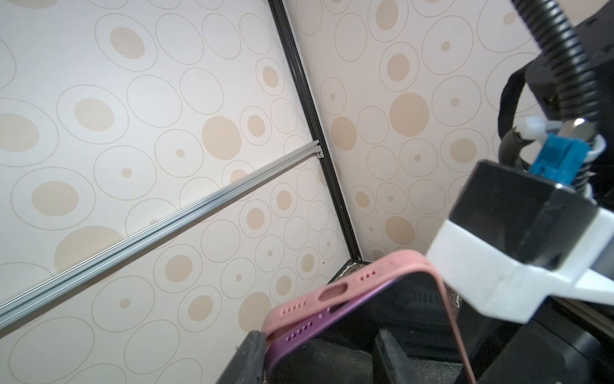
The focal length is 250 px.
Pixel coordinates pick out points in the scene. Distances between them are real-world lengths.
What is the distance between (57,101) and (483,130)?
85.3cm

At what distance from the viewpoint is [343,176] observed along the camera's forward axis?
89.7 centimetres

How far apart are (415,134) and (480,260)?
0.645 m

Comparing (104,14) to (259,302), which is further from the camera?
(259,302)

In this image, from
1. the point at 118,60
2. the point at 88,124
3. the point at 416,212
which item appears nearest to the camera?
the point at 88,124

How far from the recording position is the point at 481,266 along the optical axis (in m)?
0.081

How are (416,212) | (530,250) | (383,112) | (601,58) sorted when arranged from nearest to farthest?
(530,250) → (601,58) → (383,112) → (416,212)

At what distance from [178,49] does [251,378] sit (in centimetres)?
71.6

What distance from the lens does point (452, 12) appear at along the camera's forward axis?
51.6 cm

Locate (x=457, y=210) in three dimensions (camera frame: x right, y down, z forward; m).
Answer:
(0.058, 0.007, 0.094)

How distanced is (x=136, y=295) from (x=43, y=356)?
150 millimetres

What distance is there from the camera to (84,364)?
1.596 feet

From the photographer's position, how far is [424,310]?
0.089m

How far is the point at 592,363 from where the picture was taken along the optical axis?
105 mm

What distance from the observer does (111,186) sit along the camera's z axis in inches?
20.58

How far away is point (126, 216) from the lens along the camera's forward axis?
0.536 meters

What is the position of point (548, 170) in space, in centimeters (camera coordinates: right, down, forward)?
(8.2, -0.7, 8.2)

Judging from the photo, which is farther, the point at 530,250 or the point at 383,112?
the point at 383,112

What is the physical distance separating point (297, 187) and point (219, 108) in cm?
31.8

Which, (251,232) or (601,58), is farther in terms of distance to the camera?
(251,232)

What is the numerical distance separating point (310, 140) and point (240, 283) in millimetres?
486

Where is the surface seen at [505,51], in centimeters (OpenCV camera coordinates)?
(38.9, -25.6, 48.1)

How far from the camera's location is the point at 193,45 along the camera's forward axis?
2.105 feet
